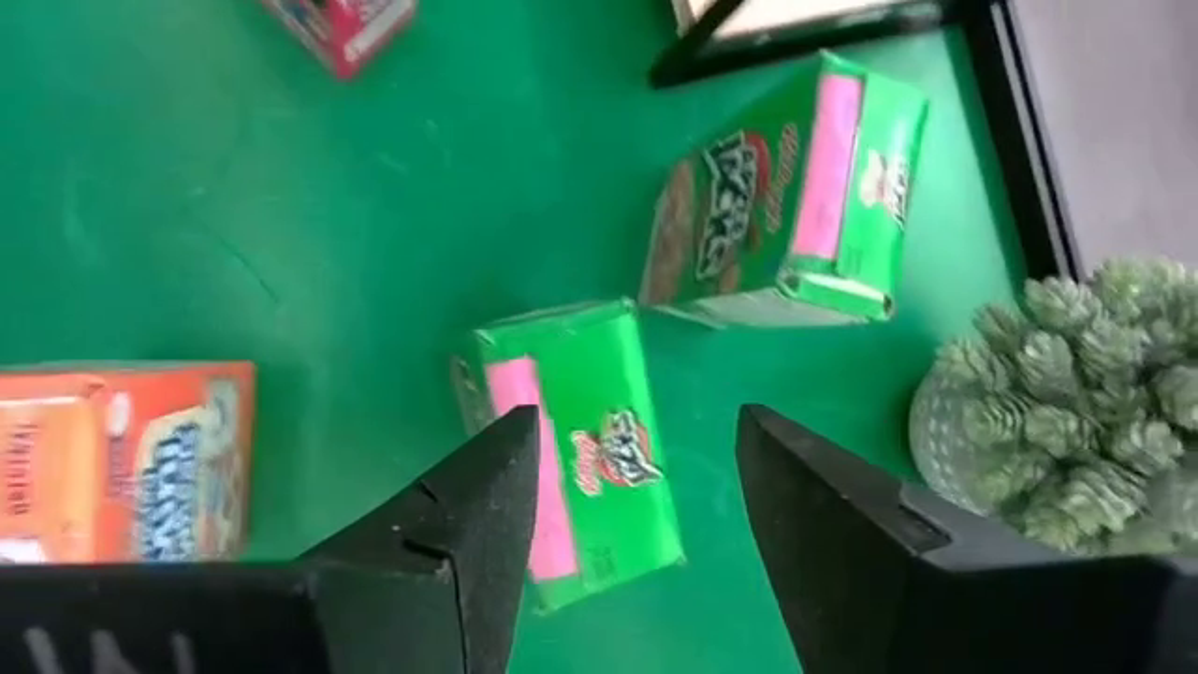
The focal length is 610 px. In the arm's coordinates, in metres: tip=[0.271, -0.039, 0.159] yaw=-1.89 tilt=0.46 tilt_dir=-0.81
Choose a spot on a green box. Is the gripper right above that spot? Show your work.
Green box: pixel (569, 459)
Where the gripper would land: (606, 419)
Offset right in the picture ≈ -0.009 m
Offset up in the picture ≈ -0.009 m
Picture right, in the arm's axes = (cos(yaw), sin(yaw)) = (cos(-1.89), sin(-1.89)) = (-0.314, -0.949)
Picture up, in the arm's axes = (-sin(yaw), cos(yaw)) = (0.949, -0.314)
Move = offset right × picture right + offset up × picture up = -0.009 × (-0.314, -0.949) + (-0.009) × (0.949, -0.314) = (-0.006, 0.011) m
New position = tip + move = (0.271, -0.039) + (-0.006, 0.011) = (0.265, -0.028) m
Distance to move = √((-0.006)² + 0.011²) = 0.013 m
Lined up (within 0.02 m)? 0.013 < 0.02, so yes
